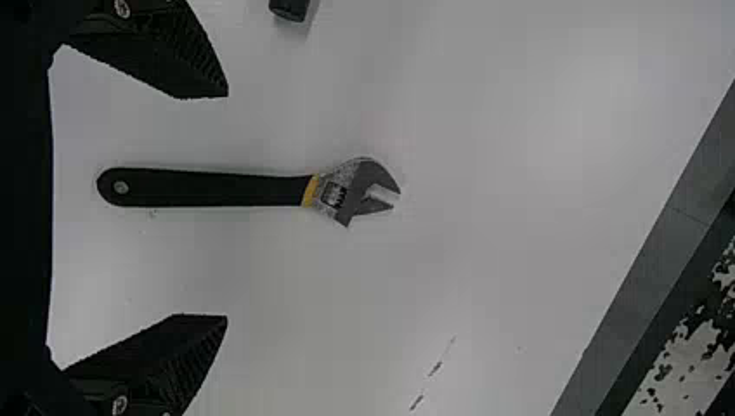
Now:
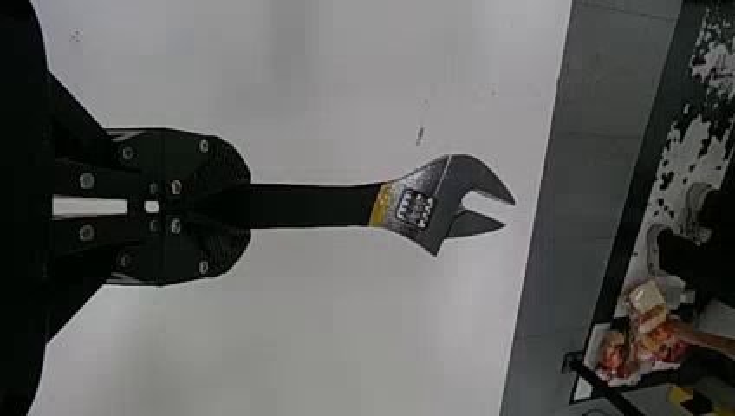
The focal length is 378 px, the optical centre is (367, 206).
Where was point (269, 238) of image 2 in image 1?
out of view
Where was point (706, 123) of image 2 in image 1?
[716, 330]
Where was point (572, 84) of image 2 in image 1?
hidden
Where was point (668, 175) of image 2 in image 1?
[666, 367]
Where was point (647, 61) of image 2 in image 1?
[672, 254]
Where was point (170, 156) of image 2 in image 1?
moved
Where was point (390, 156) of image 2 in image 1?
[401, 380]
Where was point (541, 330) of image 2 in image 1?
out of view
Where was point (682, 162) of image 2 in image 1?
[683, 358]
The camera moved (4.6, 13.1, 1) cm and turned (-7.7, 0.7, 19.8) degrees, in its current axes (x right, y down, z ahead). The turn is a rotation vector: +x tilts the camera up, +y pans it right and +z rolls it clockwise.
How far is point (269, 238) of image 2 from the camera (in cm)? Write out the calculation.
In image 1: out of view, so can't triangulate
Depth ≈ 31.6 cm
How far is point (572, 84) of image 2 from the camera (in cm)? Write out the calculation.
In image 1: hidden, so can't triangulate
Depth ≈ 123.1 cm
